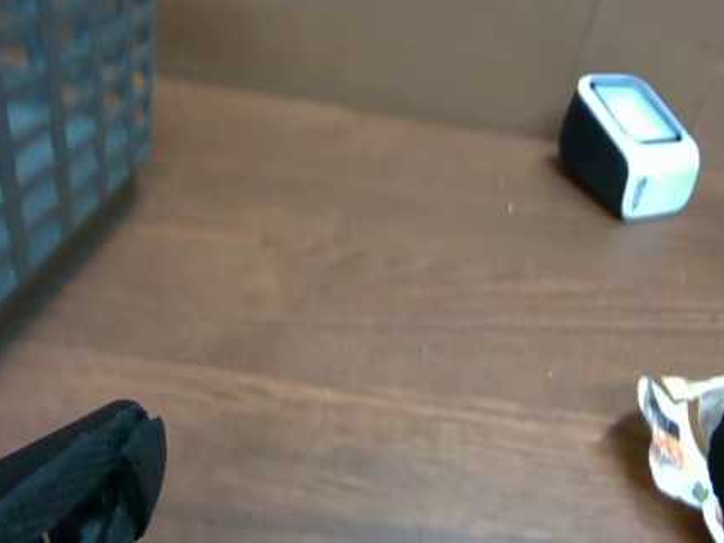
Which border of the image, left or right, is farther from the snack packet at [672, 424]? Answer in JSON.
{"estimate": "left"}
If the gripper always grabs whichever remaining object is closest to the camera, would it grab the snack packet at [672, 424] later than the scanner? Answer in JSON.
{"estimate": "no"}
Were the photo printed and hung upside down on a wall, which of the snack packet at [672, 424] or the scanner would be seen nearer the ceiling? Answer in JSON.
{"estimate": "the snack packet"}
